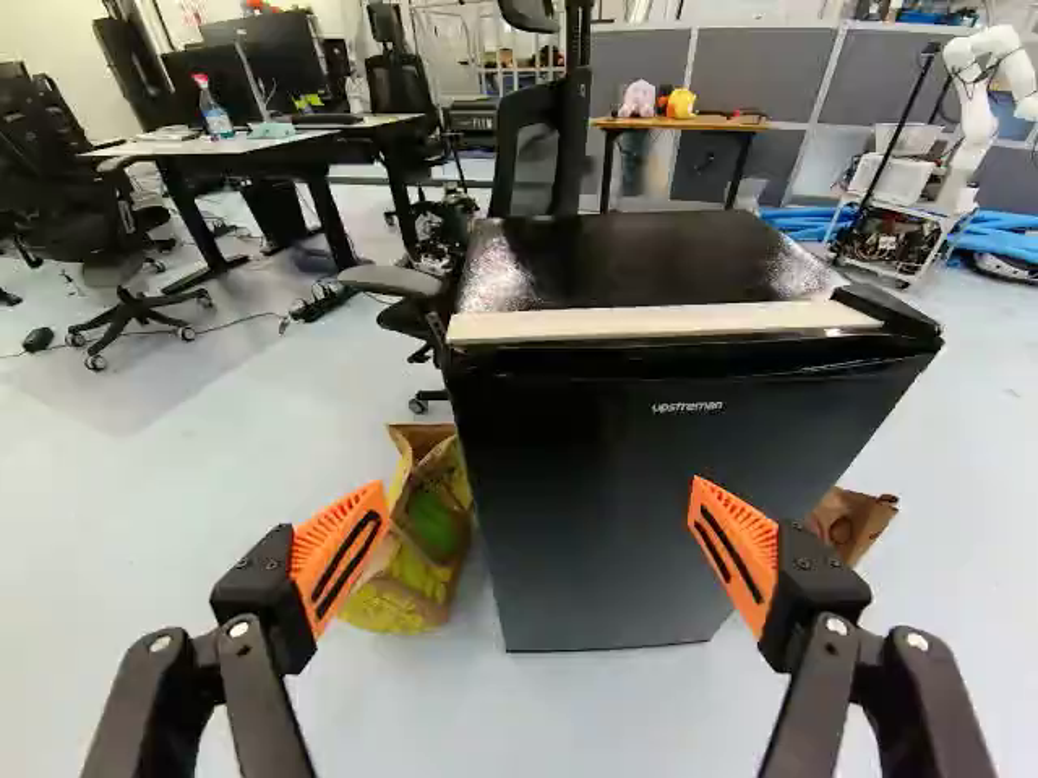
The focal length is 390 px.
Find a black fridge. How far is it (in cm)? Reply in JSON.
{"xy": [589, 433], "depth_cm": 40.5}
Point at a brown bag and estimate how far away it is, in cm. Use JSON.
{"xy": [849, 519], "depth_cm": 80.8}
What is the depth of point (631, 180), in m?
3.206
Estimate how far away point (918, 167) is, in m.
1.873
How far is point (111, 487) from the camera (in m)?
1.232
